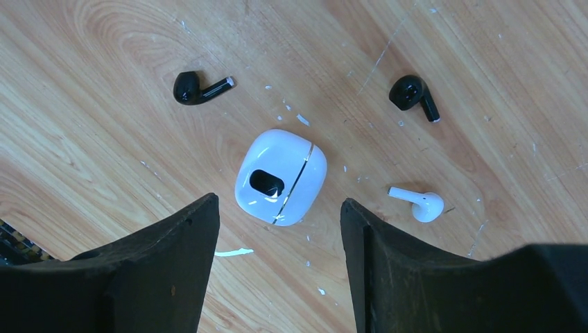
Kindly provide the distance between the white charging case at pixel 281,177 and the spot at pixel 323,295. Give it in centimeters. About 11 cm
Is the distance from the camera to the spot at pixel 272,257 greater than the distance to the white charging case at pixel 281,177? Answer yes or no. Yes
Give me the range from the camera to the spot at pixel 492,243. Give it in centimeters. About 19 cm
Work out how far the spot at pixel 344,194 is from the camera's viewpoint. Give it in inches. About 7 in
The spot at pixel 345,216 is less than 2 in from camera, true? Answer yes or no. No
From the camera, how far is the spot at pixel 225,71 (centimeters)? About 16 cm
